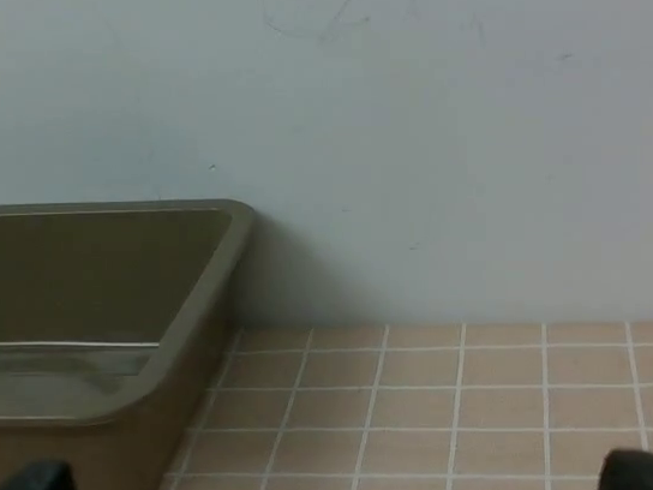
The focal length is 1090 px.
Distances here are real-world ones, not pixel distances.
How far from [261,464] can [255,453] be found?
0.011m

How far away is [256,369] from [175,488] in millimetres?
114

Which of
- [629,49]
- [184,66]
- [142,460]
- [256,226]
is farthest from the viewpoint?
[256,226]

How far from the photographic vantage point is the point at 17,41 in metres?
0.655

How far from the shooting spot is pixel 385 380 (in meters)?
0.643

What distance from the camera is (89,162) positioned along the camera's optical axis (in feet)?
2.255

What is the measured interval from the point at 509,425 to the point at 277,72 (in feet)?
0.786

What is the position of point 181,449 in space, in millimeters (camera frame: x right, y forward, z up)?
(-81, 605, -115)

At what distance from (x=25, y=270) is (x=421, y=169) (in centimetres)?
26.6

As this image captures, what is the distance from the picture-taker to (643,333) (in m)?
0.651

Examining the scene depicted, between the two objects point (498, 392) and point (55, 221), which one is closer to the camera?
point (498, 392)

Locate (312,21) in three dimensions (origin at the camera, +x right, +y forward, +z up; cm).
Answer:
(-0.8, 61.5, 12.7)

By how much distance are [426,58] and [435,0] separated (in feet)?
0.108

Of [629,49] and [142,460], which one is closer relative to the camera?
[142,460]

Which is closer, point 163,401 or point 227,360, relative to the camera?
point 163,401

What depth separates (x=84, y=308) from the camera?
0.707m

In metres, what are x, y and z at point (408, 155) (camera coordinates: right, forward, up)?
(0.049, 0.644, 0.053)

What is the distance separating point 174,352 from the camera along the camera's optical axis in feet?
1.717

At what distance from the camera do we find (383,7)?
1.982 ft

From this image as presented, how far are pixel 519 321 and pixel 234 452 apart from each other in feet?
0.666

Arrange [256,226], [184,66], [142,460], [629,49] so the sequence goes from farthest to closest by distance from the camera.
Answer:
[256,226], [184,66], [629,49], [142,460]

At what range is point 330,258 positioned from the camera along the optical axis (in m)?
0.689

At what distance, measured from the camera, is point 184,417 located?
60.3 centimetres
